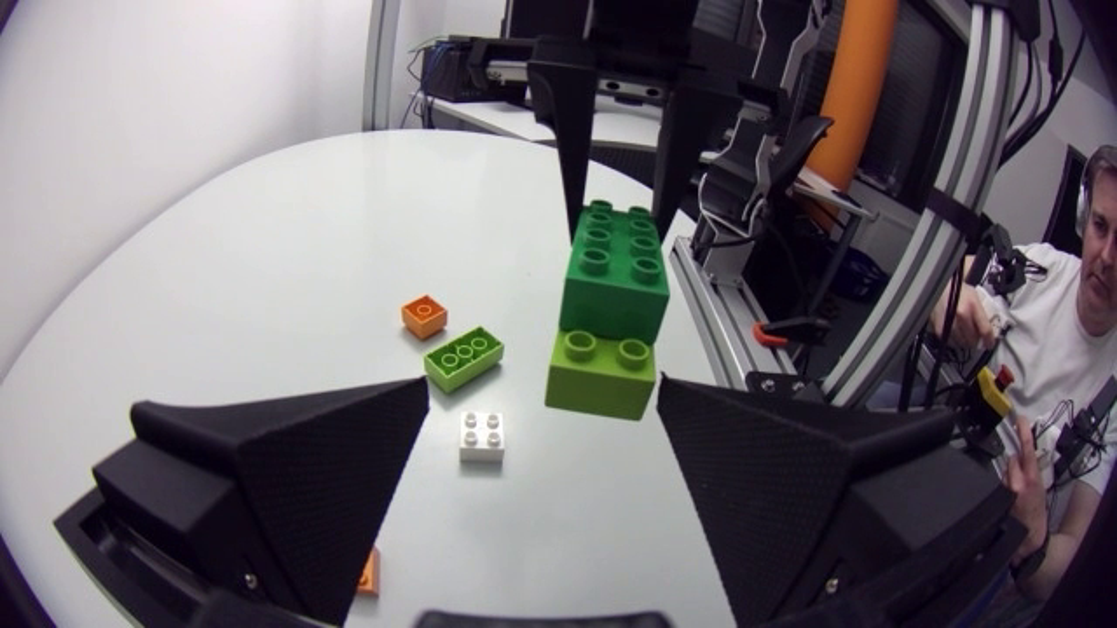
To make the small lime green brick @ column 603, row 368 as far from the camera as the small orange brick @ column 424, row 314, which way would the small lime green brick @ column 603, row 368 need to move, toward the camera or away from the camera?
away from the camera

Suppose the small lime green brick @ column 603, row 368 stays put and the small orange brick @ column 424, row 314 is blown toward it. Would the small orange brick @ column 424, row 314 drift to the right in the photo?
yes

Imagine looking back at the camera from the far side of the scene. Would the small orange brick @ column 424, row 314 be on your left or right compared to the small lime green brick @ column 603, row 368?
right

